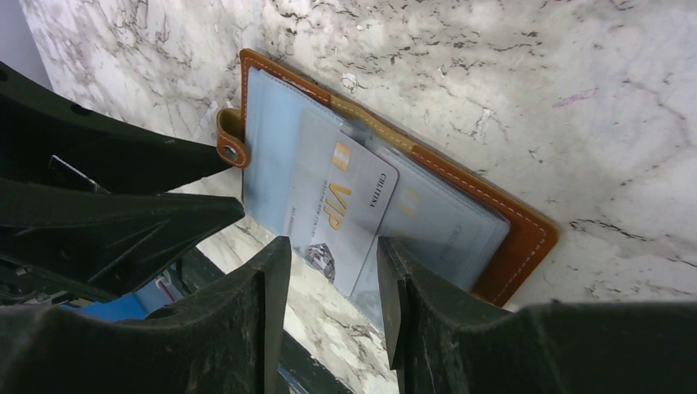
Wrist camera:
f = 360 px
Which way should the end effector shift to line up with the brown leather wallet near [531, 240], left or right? Pretty sure it's right.
